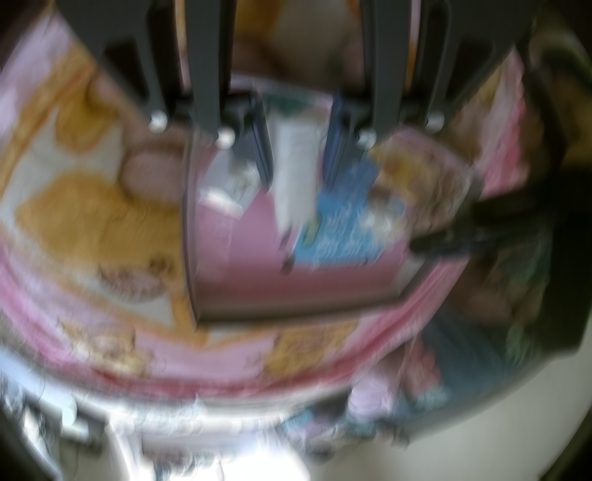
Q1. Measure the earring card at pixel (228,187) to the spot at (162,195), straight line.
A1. roughly 6.1 centimeters

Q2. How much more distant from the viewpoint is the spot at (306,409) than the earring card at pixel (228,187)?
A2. roughly 77.6 centimeters

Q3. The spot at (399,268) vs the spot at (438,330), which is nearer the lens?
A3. the spot at (399,268)

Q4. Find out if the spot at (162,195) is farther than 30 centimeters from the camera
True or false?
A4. false

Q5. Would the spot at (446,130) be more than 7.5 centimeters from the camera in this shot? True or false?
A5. true

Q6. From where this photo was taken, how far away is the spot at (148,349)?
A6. roughly 27.5 centimeters

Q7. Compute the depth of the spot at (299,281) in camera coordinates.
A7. roughly 26.3 centimeters

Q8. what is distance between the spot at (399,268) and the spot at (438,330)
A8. roughly 24.6 centimeters

